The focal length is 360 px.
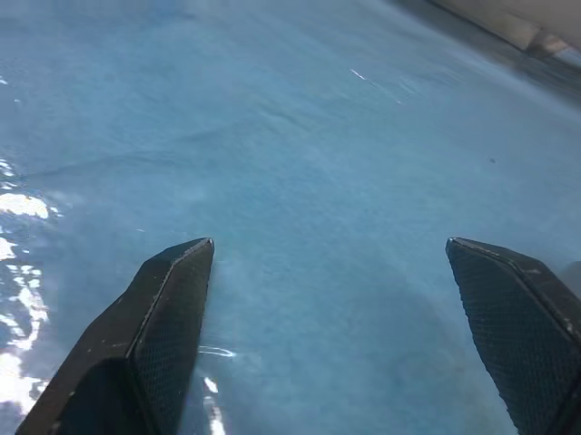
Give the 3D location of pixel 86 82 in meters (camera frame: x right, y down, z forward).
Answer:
(-0.095, -0.063, 0.162)

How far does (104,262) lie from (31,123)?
3.03 inches

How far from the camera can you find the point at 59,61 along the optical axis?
168 millimetres

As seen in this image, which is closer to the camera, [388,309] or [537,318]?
[537,318]

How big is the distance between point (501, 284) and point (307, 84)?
0.18 m

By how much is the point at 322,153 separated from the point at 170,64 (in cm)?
9.8

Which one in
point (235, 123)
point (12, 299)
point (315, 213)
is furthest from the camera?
point (235, 123)

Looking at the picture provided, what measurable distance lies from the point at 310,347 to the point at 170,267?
48mm

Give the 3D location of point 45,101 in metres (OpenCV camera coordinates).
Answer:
(-0.102, -0.049, 0.146)

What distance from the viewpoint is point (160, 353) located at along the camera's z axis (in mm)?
67

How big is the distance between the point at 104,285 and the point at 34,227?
0.101 ft

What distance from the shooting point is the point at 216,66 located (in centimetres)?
20.8

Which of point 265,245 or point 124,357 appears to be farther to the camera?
point 265,245

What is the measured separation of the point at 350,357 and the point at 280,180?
0.08 meters

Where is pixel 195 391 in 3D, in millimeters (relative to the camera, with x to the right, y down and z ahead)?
(-23, 42, 86)

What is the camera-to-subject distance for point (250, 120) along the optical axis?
17.9 cm

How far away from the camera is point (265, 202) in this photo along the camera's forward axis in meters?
0.14

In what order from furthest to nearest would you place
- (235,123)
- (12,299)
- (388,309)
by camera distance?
(235,123) → (388,309) → (12,299)

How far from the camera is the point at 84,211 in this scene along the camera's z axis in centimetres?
11.2

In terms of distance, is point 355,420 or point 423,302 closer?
point 355,420

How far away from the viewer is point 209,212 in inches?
4.98

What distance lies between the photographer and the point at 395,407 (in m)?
0.10

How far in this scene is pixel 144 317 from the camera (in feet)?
0.21
